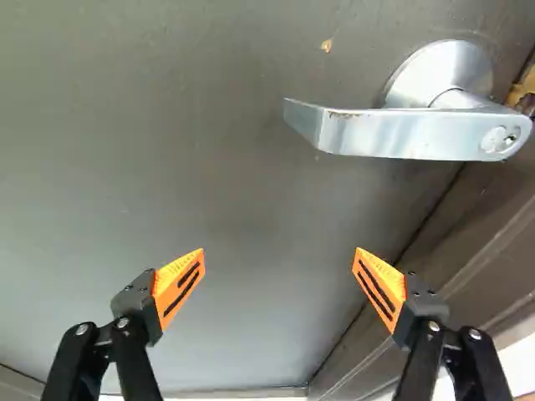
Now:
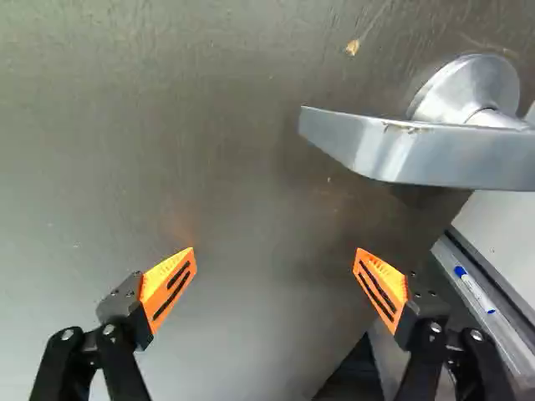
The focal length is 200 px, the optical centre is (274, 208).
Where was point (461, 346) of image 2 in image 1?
on the gripper
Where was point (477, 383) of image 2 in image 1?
on the gripper
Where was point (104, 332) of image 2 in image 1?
on the gripper
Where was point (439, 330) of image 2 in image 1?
on the gripper
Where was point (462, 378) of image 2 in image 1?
on the gripper
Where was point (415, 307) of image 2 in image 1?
on the gripper
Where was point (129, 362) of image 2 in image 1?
on the gripper
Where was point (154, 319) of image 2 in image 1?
on the gripper
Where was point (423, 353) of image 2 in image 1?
on the gripper
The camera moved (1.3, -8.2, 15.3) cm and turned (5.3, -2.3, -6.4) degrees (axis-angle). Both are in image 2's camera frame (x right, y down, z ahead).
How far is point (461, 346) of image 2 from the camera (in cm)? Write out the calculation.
Match in image 1: it moves with the camera, so can't triangulate
Depth by eye ≈ 9.8 cm
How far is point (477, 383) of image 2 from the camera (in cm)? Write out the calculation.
Match in image 1: it moves with the camera, so can't triangulate
Depth by eye ≈ 8.1 cm
